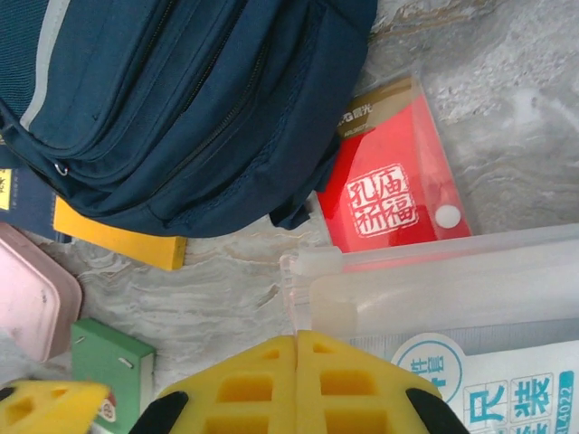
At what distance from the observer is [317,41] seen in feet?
0.547

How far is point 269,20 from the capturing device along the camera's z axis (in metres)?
0.160

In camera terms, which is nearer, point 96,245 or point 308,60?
point 308,60

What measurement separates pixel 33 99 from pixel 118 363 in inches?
8.62

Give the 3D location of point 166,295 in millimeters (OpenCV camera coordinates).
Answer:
(-105, 65, 297)

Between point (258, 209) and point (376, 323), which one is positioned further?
point (258, 209)

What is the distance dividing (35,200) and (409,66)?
1.181 ft

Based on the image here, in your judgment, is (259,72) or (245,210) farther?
(245,210)

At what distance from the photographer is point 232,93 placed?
0.569 feet

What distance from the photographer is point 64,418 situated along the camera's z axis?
0.161 meters

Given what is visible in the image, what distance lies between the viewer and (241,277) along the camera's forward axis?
0.859ft

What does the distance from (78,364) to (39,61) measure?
26.6cm

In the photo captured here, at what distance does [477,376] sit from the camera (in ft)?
0.361

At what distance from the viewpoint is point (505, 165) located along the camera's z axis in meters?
0.183

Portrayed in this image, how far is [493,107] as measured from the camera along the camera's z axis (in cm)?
18.3

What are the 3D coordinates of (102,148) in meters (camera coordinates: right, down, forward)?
(-0.118, -0.043, 0.219)

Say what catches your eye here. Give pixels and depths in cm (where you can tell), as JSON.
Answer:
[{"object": "green box", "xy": [109, 362], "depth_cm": 30.9}, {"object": "clear zip pouch", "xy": [452, 289]}, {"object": "yellow book", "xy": [118, 240], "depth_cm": 29.5}, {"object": "pink case", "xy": [32, 302], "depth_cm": 33.1}, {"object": "red packet", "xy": [398, 194], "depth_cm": 20.0}]

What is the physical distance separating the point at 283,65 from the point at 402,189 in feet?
0.302
